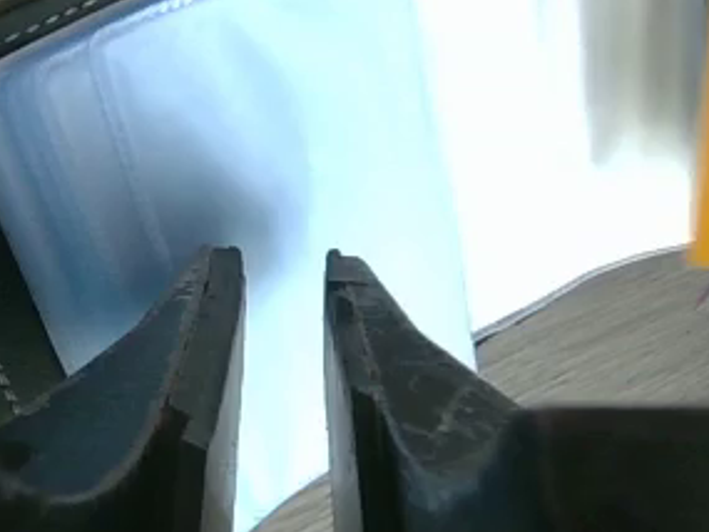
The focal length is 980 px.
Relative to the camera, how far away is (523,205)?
197mm

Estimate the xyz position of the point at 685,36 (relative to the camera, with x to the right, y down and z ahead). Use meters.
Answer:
(0.069, -0.048, 0.205)

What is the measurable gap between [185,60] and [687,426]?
0.111 metres

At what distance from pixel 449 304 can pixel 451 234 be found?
0.015m

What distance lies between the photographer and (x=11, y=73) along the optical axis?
0.122 meters

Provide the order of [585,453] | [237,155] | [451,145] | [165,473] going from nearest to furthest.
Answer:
[585,453]
[165,473]
[237,155]
[451,145]

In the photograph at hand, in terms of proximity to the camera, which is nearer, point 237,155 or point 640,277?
point 237,155

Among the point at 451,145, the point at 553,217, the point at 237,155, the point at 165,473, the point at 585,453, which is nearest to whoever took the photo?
the point at 585,453

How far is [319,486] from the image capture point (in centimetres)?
19.9

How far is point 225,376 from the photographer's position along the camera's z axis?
0.349ft

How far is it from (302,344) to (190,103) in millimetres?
51

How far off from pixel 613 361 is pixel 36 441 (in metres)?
0.194

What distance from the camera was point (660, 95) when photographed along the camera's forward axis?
208mm

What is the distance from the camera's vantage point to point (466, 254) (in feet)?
0.629

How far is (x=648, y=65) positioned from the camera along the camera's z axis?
0.664 feet

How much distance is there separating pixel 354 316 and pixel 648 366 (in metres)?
0.167

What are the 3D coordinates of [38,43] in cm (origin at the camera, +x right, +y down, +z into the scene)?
(-4.2, -2.9, 12.4)

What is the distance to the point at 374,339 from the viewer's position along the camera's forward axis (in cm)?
10.7

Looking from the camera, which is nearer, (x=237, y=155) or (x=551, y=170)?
(x=237, y=155)

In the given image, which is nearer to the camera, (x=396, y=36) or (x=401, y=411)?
(x=401, y=411)

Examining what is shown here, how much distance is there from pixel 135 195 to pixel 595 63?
10.0 centimetres

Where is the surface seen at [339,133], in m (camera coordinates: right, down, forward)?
(-0.002, -0.022, 0.158)

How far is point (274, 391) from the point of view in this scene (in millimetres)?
172
